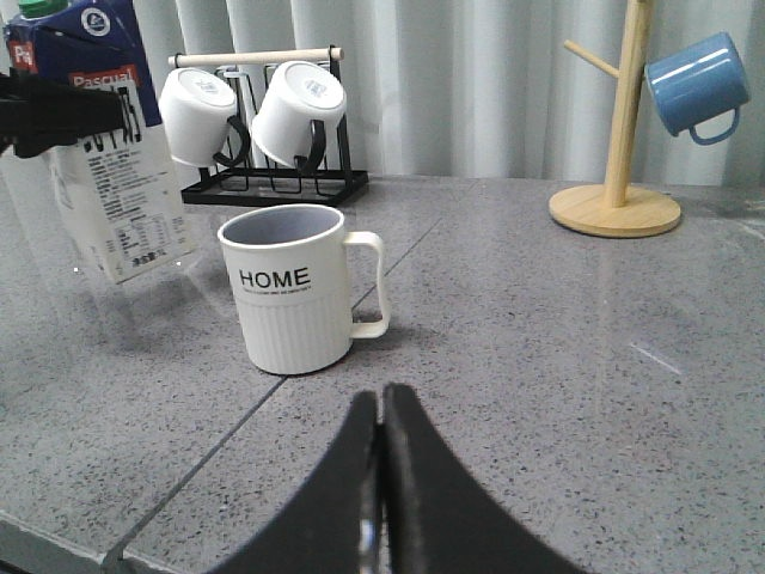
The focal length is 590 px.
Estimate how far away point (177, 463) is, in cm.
32.9
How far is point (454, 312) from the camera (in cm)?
46.1
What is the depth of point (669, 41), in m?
0.648
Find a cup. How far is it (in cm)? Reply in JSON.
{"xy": [292, 292], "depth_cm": 36.8}
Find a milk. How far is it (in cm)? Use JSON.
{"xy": [108, 203], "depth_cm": 42.3}
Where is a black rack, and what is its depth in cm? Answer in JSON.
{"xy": [269, 185], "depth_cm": 79.4}
